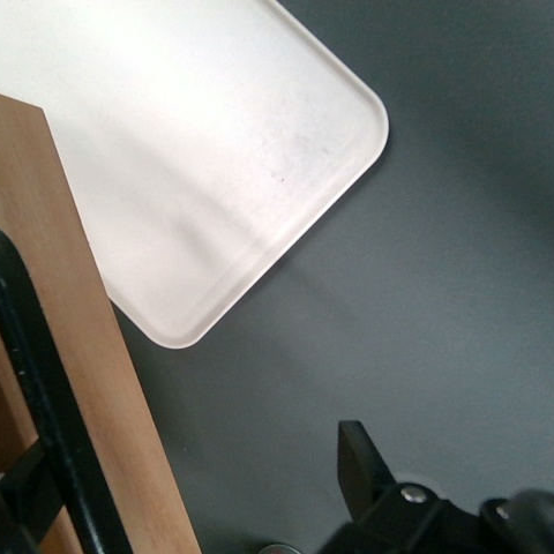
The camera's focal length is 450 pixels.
How far is the black handle at pixel (29, 359) from where the fingertips are in centimetres? Number only.
6.7
